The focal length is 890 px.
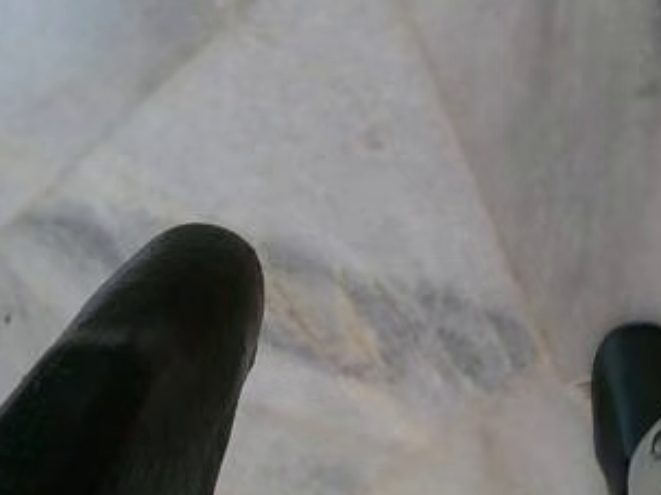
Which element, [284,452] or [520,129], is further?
[284,452]

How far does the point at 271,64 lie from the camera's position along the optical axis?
63.6 cm

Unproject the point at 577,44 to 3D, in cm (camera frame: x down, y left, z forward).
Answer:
(-14.0, -16.9, 59.1)

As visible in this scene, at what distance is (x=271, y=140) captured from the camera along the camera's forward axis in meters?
0.639

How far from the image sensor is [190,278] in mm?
94

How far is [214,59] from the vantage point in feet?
2.112

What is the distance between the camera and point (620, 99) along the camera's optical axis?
586 mm

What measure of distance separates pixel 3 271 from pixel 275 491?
0.257 m

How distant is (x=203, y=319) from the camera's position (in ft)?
0.293

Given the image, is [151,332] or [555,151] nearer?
[151,332]

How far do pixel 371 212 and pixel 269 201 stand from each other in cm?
7.4

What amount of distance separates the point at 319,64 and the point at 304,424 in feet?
0.845

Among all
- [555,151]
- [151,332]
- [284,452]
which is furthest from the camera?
[284,452]

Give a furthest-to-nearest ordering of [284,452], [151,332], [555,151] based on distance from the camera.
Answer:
1. [284,452]
2. [555,151]
3. [151,332]

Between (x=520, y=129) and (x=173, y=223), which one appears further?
(x=173, y=223)

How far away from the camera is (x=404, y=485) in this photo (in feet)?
2.080

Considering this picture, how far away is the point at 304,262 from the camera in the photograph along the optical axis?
0.640m

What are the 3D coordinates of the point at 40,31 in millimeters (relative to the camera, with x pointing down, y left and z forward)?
(-154, 204, 670)

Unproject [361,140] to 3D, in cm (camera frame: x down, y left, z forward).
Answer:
(-7.5, -2.3, 62.6)

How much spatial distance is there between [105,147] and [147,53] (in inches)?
2.90

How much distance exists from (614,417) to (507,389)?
0.262 feet

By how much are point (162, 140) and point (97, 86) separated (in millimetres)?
61

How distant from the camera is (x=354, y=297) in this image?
0.634m
